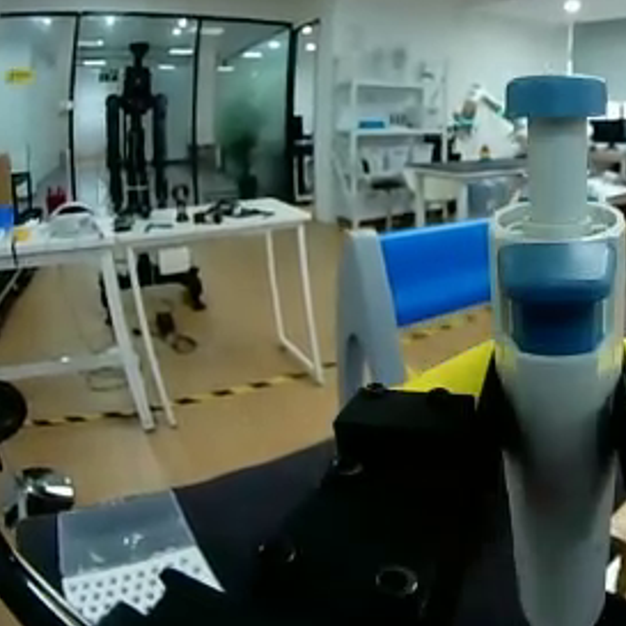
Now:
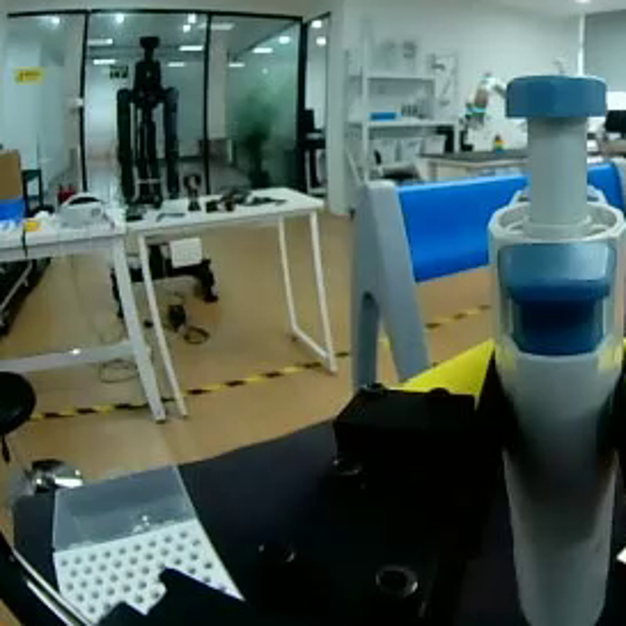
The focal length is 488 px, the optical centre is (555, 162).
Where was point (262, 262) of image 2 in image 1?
[250, 271]
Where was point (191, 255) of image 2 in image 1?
[179, 263]
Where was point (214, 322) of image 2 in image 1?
[202, 331]
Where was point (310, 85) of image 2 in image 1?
[299, 92]
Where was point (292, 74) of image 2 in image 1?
[281, 80]
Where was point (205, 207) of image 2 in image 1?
[193, 218]
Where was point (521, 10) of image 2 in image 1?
[511, 20]
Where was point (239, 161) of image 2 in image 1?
[227, 166]
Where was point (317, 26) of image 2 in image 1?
[307, 32]
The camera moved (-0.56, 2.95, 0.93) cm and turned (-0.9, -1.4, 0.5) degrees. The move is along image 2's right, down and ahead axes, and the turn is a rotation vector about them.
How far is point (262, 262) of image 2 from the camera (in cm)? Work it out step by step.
Same point in image 1: (250, 271)
Lens distortion: too large to triangulate
Depth by eye ≈ 308.4 cm
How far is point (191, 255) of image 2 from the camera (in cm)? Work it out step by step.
Same point in image 1: (179, 263)
Lens distortion: too large to triangulate
Depth by eye ≈ 231.4 cm
